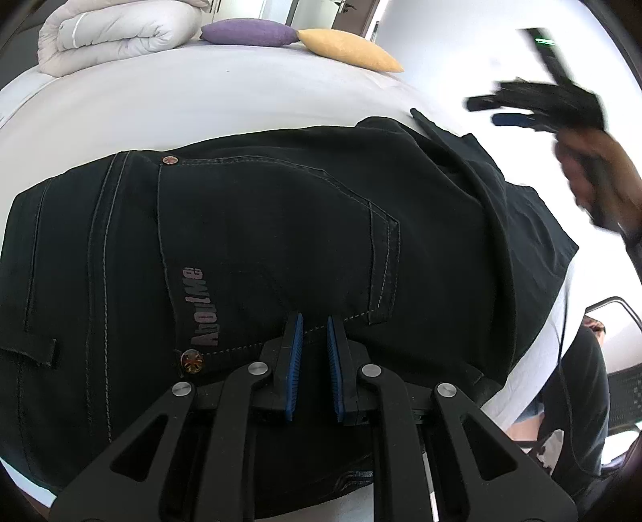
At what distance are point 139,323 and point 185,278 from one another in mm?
35

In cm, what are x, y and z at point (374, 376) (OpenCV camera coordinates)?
(2.0, 3.9, 7.6)

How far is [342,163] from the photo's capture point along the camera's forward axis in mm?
184

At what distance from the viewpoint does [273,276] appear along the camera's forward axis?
0.427 feet

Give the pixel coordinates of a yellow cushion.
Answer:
(349,48)

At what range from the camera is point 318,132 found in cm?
19.3

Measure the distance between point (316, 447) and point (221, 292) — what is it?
0.09m

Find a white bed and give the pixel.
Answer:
[200, 105]

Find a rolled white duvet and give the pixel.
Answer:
(116, 36)

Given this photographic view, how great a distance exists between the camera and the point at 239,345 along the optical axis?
116mm

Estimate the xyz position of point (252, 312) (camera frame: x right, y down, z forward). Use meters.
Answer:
(-0.032, 0.026, 0.123)

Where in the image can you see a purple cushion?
[249,31]

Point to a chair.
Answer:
[618,378]

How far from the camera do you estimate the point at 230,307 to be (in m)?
0.12

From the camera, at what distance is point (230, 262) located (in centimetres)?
12.4

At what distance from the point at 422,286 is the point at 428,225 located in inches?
2.00

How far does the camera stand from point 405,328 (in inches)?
5.15

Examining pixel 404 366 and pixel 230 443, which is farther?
pixel 404 366

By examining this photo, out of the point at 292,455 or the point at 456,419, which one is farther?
the point at 292,455

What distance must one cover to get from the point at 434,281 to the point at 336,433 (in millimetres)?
108

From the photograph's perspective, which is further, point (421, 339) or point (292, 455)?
point (421, 339)

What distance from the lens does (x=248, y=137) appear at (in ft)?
0.62
